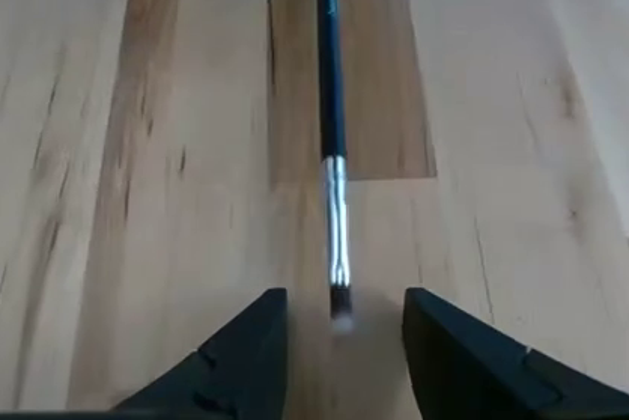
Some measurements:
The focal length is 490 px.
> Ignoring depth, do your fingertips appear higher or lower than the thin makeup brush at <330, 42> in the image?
Lower
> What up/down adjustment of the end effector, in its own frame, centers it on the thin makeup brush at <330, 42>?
5.5 cm up
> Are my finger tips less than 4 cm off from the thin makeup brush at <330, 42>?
No
